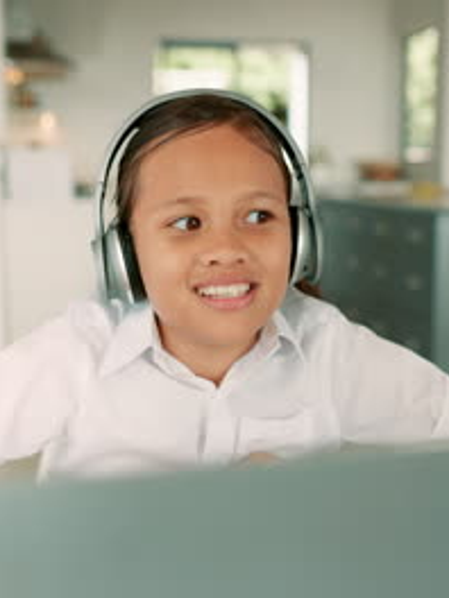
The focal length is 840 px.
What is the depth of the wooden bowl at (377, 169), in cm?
647.1
